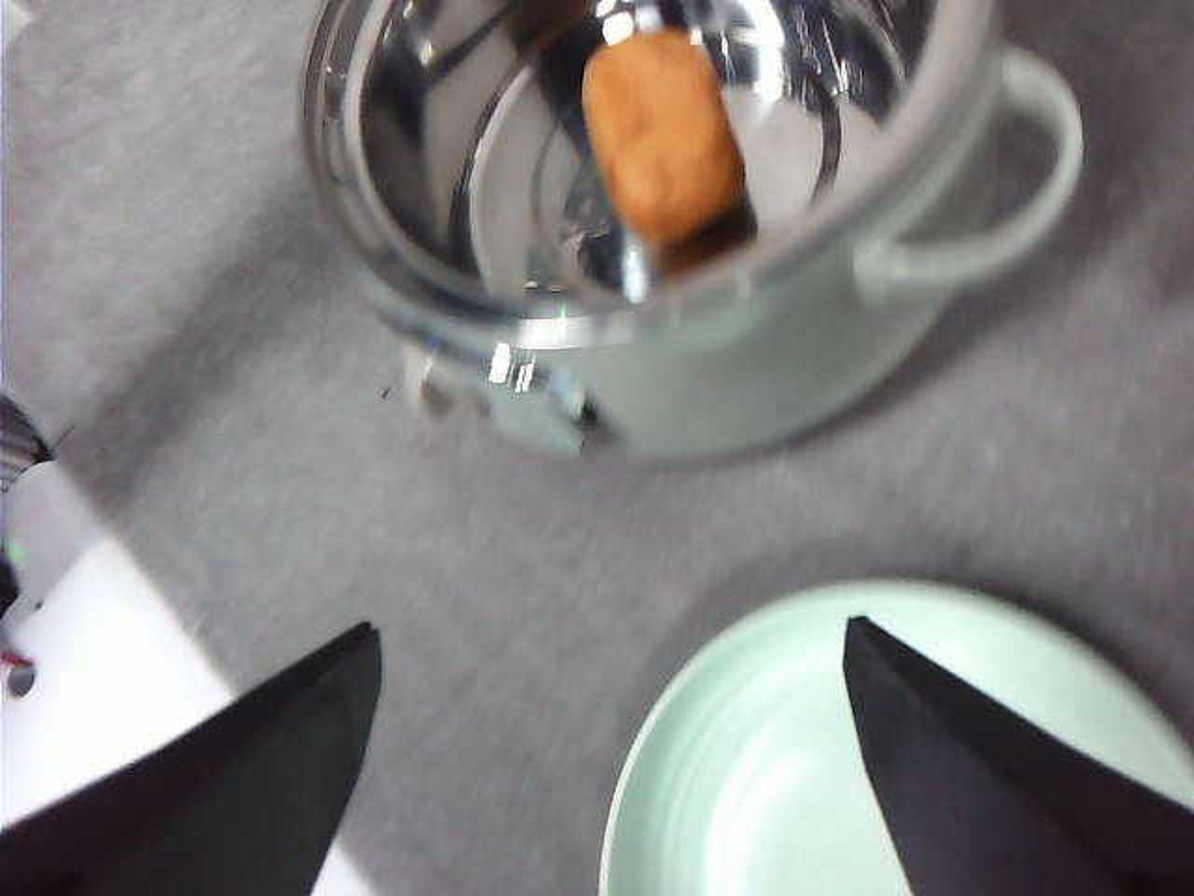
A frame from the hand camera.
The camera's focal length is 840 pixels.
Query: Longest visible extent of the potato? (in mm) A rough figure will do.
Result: 77
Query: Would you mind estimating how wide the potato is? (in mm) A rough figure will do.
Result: 49
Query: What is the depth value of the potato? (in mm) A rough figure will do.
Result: 300
